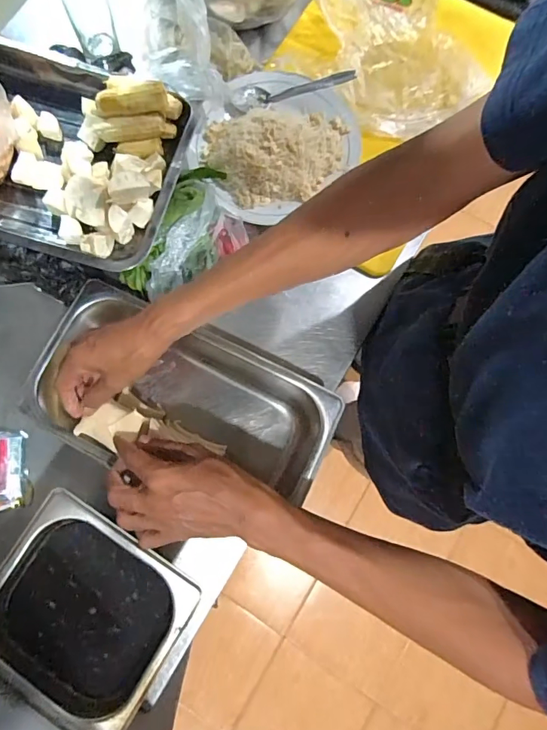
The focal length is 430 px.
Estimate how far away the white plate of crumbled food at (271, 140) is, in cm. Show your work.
Edges: (219, 186), (346, 98)
Actual size ≈ 19.8 cm
Size in pixels = sqrt((346 - 219)^2 + (186 - 98)^2) = 155 px
Distance = focal length * actual size / size in pixels = 430 * 19.8 / 155 = 54.9 cm
